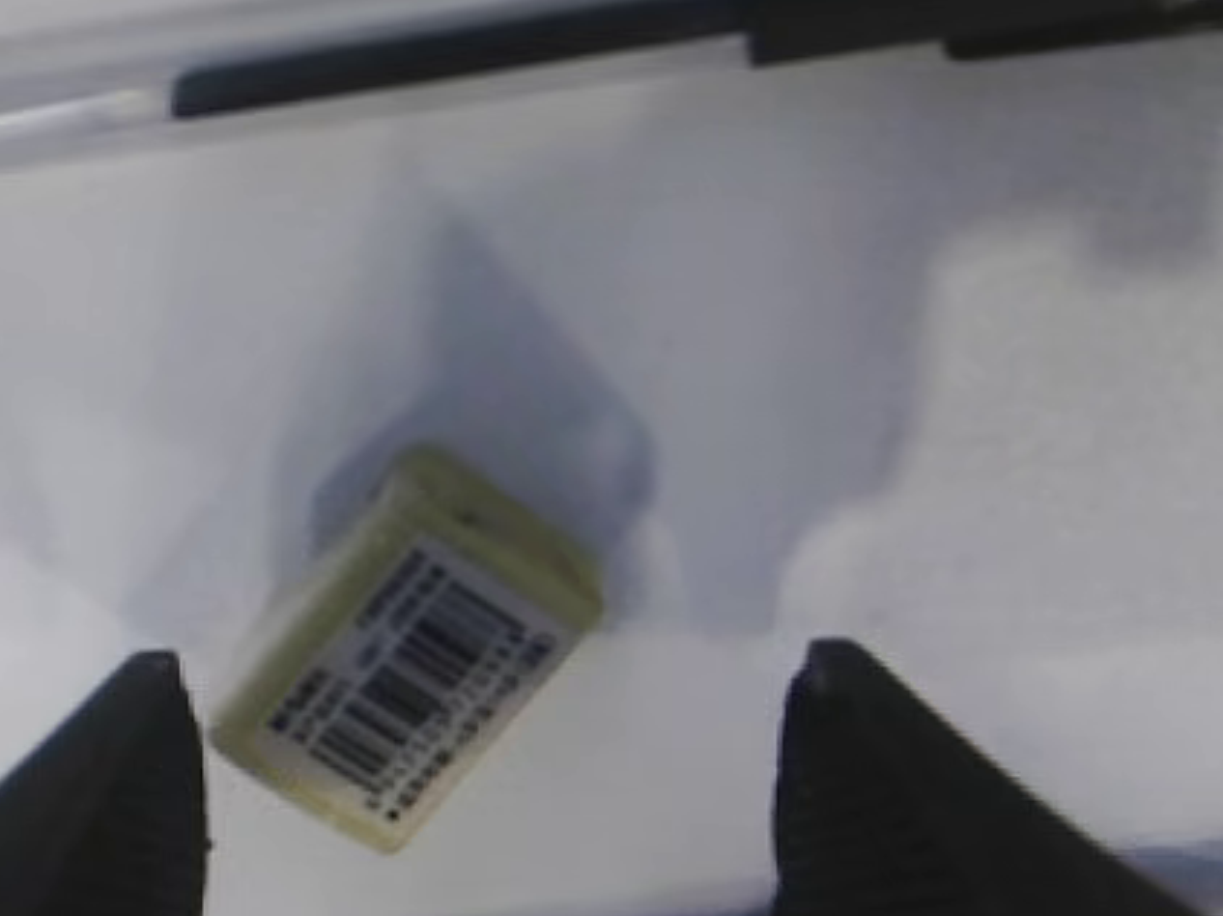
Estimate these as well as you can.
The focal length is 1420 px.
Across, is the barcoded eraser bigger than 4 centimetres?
no

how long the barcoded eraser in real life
about 3.4 centimetres

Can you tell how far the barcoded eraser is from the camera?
about 12.3 centimetres

